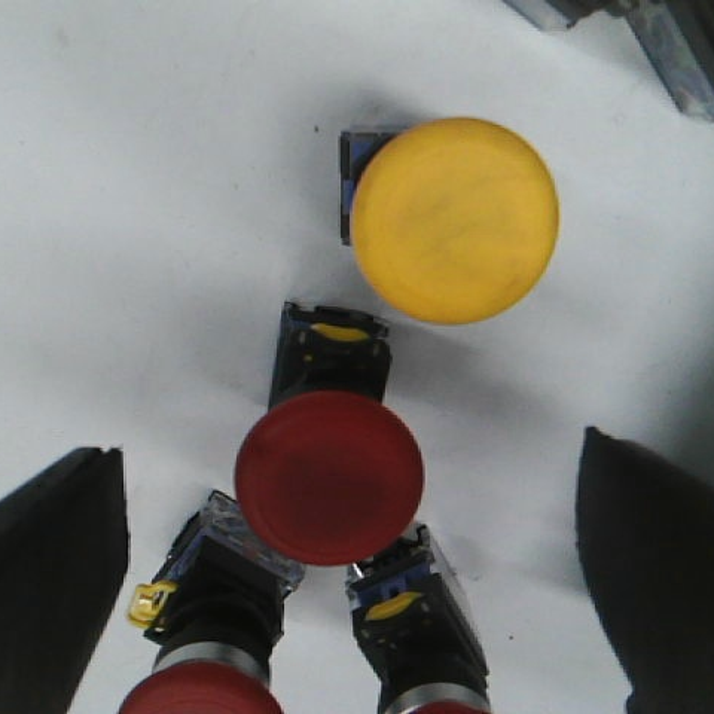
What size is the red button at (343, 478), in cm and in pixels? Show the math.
Physical span ≈ 3.8 cm
Edge pixels: (235, 478), (423, 478)
Span in the image = 423 − 235 = 188 px
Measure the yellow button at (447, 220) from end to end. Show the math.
Physical span ≈ 3.7 cm
Edge pixels: (351, 220), (558, 220)
Span in the image = 558 − 351 = 207 px
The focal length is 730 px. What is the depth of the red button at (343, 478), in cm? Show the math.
Distance from the camera = focal length × physical span ÷ span in the image = 730 × 3.8 ÷ 188 = 14.8 cm
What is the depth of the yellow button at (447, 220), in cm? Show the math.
Distance from the camera = focal length × physical span ÷ span in the image = 730 × 3.7 ÷ 207 = 13.0 cm
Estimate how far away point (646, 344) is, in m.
0.220
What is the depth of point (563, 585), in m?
0.244
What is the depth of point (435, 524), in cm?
23.5
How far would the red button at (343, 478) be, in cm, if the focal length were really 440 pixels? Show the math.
Distance from the camera = focal length × physical span ÷ span in the image = 440 × 3.8 ÷ 188 = 8.9 cm
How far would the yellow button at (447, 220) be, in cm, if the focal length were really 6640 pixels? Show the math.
Distance from the camera = focal length × physical span ÷ span in the image = 6640 × 3.7 ÷ 207 = 118.7 cm
